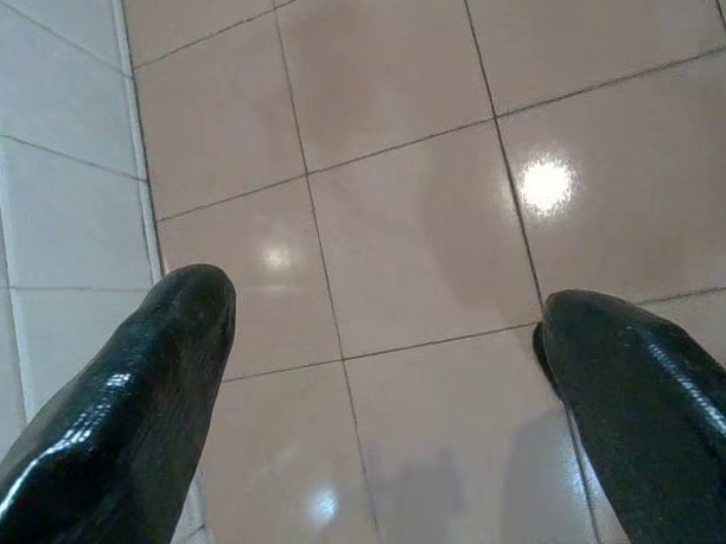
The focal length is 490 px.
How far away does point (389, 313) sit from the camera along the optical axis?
721mm

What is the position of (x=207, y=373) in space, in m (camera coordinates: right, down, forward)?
(-0.027, 0.018, 0.085)

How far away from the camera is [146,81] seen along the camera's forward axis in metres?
0.87

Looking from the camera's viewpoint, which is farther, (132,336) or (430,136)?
(430,136)

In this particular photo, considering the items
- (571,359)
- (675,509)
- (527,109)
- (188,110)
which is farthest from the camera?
(188,110)

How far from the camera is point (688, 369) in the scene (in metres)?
0.06

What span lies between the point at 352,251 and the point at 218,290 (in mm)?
651

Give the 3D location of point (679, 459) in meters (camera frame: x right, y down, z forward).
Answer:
(0.042, 0.025, 0.064)

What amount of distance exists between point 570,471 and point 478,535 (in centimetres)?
15.6

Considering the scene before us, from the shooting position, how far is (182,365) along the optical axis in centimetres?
7.2

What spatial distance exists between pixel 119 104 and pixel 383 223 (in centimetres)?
48.3

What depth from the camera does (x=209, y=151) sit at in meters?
0.84

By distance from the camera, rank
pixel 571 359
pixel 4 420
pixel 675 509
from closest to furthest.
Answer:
pixel 675 509, pixel 571 359, pixel 4 420

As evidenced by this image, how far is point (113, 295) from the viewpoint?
2.272ft

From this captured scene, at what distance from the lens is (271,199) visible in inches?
31.32

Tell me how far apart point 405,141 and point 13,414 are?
1.947 ft

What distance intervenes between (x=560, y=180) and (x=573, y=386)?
62.6cm

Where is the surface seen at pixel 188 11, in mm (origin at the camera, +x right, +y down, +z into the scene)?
(-311, -465, 855)

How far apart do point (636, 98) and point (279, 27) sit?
55.7 centimetres

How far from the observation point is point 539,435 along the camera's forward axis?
0.65m

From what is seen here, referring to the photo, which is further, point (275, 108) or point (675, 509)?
point (275, 108)

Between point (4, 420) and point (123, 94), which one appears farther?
point (123, 94)

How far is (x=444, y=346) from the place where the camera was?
696 mm
